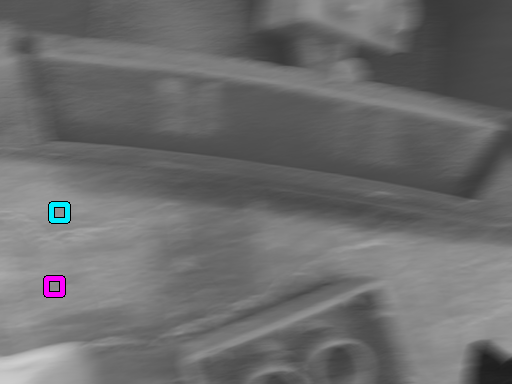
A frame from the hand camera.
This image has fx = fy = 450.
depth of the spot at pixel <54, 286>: 12cm
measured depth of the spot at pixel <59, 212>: 12cm
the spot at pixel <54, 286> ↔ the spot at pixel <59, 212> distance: 2cm
